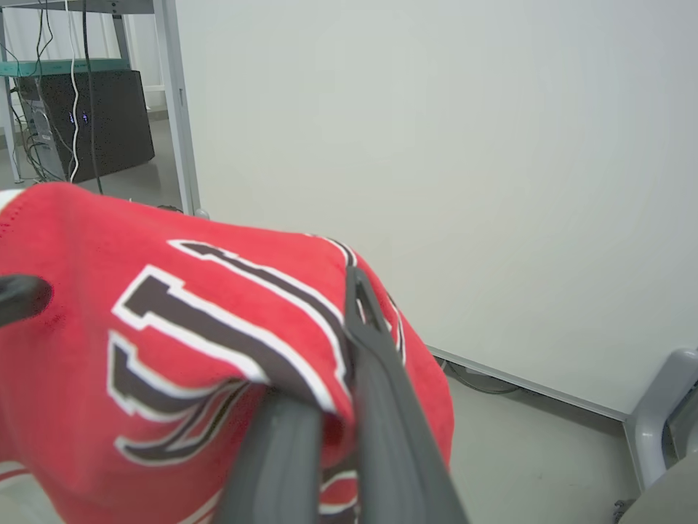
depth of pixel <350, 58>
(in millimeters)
545 mm

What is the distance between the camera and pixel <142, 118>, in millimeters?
1890 mm

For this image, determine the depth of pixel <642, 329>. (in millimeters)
536 mm

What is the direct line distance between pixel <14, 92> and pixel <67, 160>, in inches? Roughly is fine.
15 in

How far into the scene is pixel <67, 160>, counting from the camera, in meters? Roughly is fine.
1.50 m

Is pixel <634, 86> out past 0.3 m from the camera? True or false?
true

